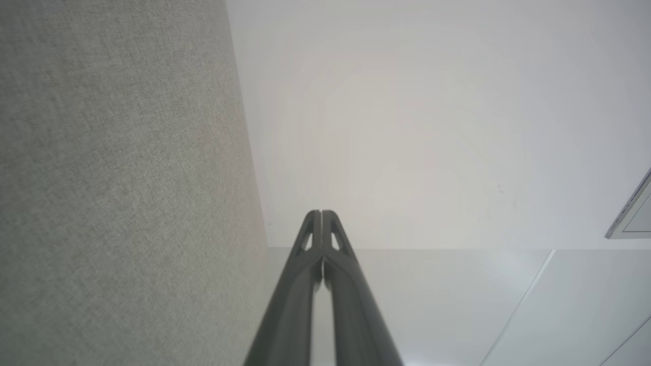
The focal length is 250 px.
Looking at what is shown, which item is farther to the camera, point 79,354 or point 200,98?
point 200,98

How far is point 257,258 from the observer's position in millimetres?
460

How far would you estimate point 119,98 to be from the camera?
0.505 feet

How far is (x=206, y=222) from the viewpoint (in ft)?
0.87

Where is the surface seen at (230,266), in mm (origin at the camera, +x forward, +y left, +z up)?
(328, 126, -95)

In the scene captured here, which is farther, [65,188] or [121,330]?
[121,330]

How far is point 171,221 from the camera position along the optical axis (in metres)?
0.20

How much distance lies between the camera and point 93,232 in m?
0.14

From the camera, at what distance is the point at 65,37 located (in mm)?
119

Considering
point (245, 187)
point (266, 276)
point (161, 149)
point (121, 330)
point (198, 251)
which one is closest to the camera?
point (121, 330)

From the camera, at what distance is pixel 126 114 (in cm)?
16.0

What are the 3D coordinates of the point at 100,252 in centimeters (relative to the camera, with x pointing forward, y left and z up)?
(14.2, 13.4, -3.5)

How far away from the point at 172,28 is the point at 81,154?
0.14 metres

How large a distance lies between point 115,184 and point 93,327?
86 mm

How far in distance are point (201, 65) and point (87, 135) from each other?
167 mm

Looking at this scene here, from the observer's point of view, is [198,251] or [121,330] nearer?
[121,330]

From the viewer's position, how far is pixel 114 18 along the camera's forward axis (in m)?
0.15

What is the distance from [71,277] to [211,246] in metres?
0.15

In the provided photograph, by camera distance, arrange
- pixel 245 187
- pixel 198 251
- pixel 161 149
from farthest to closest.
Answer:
1. pixel 245 187
2. pixel 198 251
3. pixel 161 149

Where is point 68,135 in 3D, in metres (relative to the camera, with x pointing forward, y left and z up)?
(0.124, 0.135, 0.031)

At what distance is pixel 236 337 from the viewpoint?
341mm

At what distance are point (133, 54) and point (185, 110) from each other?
6.6cm

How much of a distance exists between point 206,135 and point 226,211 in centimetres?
10.0
